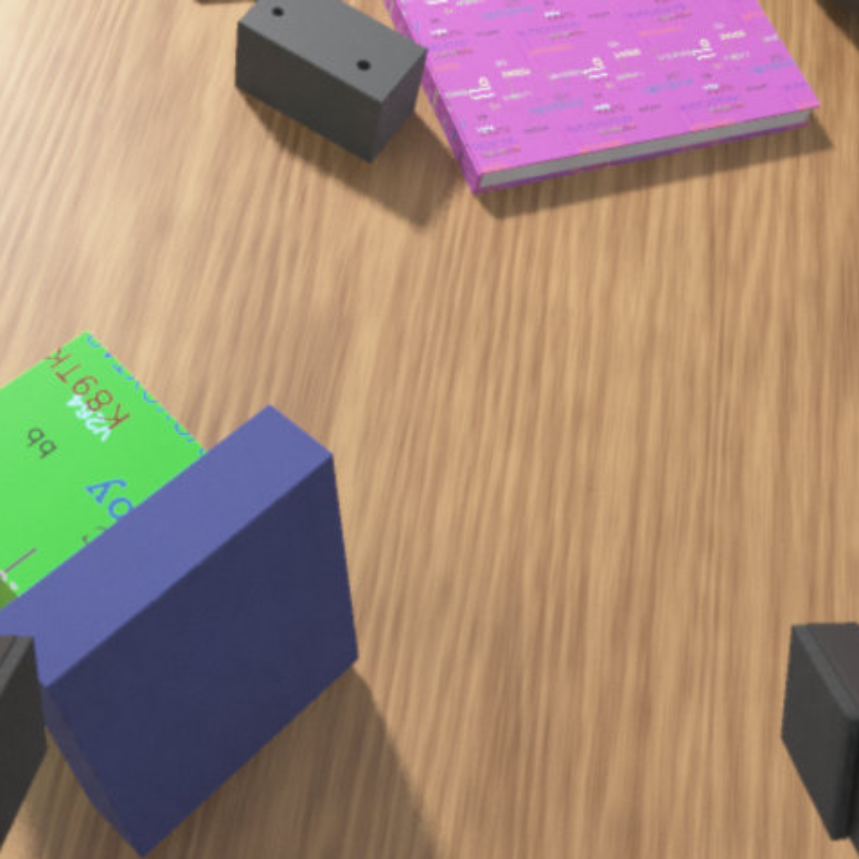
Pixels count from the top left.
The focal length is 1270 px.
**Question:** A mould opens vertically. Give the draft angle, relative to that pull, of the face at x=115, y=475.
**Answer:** approximately 90°

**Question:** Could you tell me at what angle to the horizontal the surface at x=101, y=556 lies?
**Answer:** approximately 15°

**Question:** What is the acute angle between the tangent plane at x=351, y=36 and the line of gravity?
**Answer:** approximately 90°

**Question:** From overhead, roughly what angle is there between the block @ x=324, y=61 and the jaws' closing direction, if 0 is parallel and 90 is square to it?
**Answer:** approximately 31°

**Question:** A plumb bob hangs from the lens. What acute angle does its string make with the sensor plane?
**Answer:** approximately 61°

